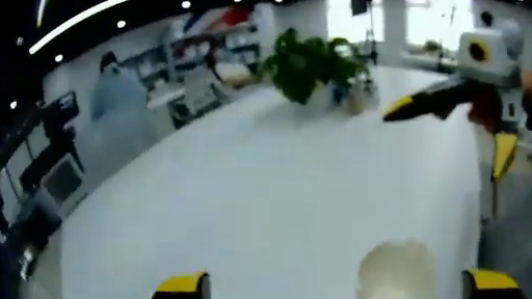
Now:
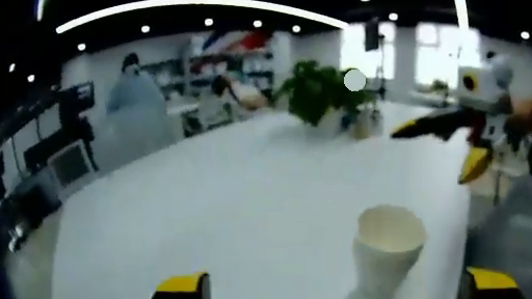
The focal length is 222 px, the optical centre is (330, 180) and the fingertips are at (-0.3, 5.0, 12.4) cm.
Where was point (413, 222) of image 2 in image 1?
[418, 268]
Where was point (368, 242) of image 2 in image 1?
[369, 296]
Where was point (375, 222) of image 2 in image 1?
[376, 268]
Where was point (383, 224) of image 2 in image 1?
[385, 271]
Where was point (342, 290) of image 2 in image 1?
out of view
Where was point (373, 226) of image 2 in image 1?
[374, 272]
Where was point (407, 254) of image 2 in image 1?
out of view
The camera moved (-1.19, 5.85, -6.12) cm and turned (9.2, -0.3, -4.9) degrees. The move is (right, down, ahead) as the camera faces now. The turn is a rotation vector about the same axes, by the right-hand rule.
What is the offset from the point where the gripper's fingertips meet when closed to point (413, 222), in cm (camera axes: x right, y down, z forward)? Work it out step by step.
Same point in image 1: (418, 268)
Lens distortion: noticeable, but triangulation still works here
Corrected for the turn = (418, 268) rotated by (-9.2, 0.3, 4.9) degrees = (417, 321)
Parallax in y = 321 - 222 = 99 px
Pixels from centre = 321 - 180 = 141 px
Depth = (focal length * move down - pixels from centre * move ahead) / parallax = (222 * 5.85 - 141 * (-6.12)) / 99 = (1298.7 - (-862.92)) / 99 = 2161.62 / 99 = 21.8 cm
Right of the camera ≈ 8.6 cm
Down from the camera ≈ 4.4 cm
Offset = (right, down, depth) - fingertips = (8.6, 4.4, 21.8) - (-0.3, 5.0, 12.4) = (8.9, -0.6, 9.4) cm
Is that point where the fingertips would close? no
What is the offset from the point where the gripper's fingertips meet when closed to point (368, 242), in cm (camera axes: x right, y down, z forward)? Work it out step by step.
Same point in image 1: (369, 296)
Lens distortion: too large to triangulate
Depth ≈ 21.5 cm
Right of the camera ≈ 3.8 cm
Down from the camera ≈ 6.2 cm
Offset = (right, down, depth) - fingertips = (3.8, 6.2, 21.5) - (-0.3, 5.0, 12.4) = (4.1, 1.2, 9.1) cm
Is that point where the fingertips would close? no
